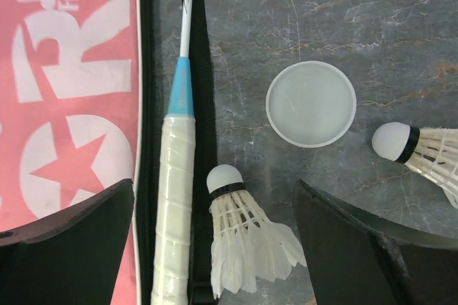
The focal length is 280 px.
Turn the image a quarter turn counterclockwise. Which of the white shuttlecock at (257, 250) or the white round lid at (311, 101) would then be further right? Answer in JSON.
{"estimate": "the white shuttlecock"}
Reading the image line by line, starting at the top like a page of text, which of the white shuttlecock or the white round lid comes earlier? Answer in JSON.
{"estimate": "the white round lid"}
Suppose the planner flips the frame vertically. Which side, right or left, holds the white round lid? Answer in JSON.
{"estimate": "right"}
